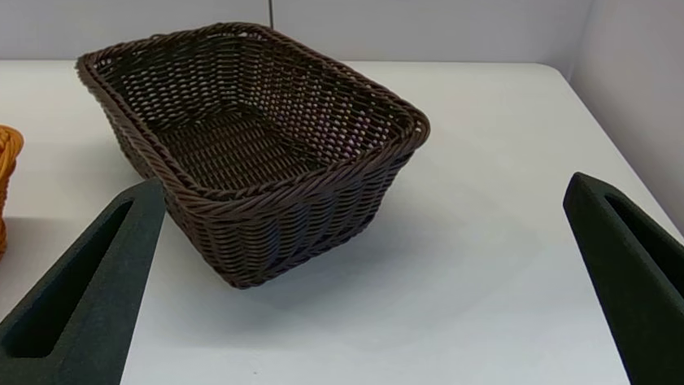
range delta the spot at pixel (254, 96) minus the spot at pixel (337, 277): 168 mm
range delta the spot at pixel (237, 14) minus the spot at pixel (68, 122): 99 mm
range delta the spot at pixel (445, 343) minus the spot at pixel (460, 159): -170 mm
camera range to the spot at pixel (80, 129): 535 mm
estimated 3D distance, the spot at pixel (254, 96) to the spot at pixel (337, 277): 247 mm
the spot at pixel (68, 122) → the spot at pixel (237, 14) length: 238 mm
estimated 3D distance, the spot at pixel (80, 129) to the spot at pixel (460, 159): 385 mm
